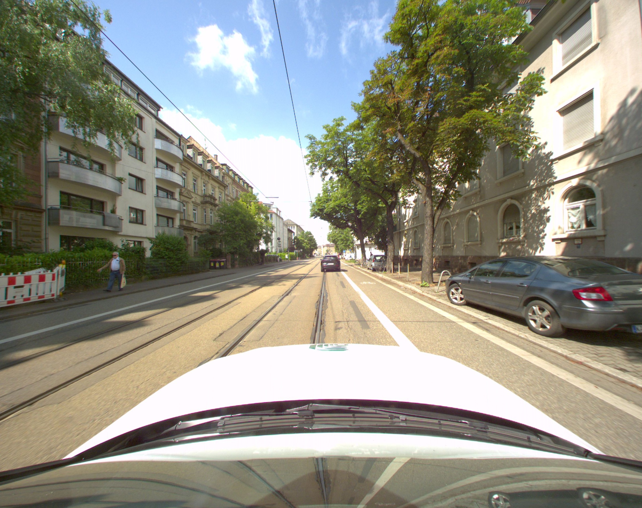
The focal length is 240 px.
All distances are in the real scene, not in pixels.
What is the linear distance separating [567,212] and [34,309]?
1841 cm

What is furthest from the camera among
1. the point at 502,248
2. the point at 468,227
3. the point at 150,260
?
the point at 150,260

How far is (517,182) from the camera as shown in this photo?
11048 millimetres

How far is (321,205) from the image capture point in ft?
93.6

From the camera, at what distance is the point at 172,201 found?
25037mm

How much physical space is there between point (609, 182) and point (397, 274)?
10855 millimetres

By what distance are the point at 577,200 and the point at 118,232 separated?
28.2 meters

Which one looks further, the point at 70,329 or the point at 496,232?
the point at 496,232

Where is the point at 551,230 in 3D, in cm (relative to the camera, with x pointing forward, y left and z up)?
(938, -885, 86)

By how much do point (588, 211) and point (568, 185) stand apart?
3.61 feet

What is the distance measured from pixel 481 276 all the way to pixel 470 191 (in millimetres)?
10736

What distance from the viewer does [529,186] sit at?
10.3 metres

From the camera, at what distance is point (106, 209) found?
18790 millimetres

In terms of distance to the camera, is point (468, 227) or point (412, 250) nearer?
point (468, 227)

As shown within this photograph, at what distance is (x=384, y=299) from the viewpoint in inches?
328

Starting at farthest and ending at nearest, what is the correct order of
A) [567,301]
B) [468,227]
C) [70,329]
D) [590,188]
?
[468,227], [590,188], [70,329], [567,301]

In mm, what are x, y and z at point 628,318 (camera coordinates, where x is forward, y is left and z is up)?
(3684, -4650, -993)

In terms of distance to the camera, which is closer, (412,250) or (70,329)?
(70,329)

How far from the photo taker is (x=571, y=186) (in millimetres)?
8580

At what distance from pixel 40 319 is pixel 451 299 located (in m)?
11.4

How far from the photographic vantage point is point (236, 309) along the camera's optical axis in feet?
22.7

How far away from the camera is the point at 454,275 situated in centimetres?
740

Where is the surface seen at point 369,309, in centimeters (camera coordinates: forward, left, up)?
(675, -125, -159)
